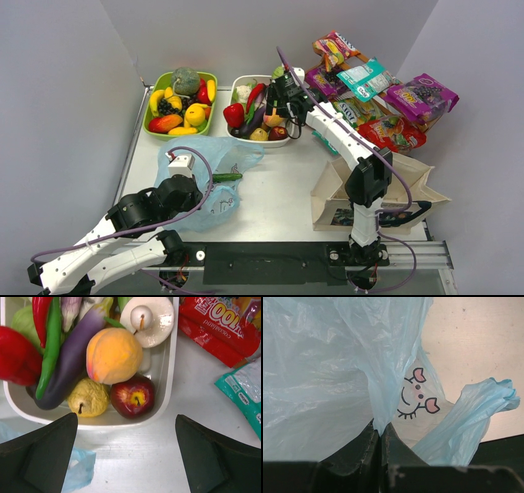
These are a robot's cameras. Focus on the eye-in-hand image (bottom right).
Please determine how far apart the spot at 320,456 and the spot at 442,375 are. Measure in inches. Answer in JSON.
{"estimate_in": 8.7}

How far is the spot at 510,326 from where the picture was taken (inches)? Answer in JSON.
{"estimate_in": 15.1}

Quick one: the spot at 320,456 or the spot at 510,484, which is farther out from the camera? Answer in JSON.
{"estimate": "spot at 320,456"}

Is the separation between the spot at 442,375 and the camera under 30 in? Answer in JSON.
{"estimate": true}

Estimate the camera's range to the spot at 402,416. Measure in inches. Answer in JSON.
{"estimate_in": 11.4}

Work out whether the spot at 286,421 or the spot at 366,440 is the more distant one. Answer in JSON.
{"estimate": "spot at 286,421"}

How far do you reckon the spot at 402,416 is from the spot at 286,421 (inches)? Answer in JSON.
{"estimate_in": 5.8}

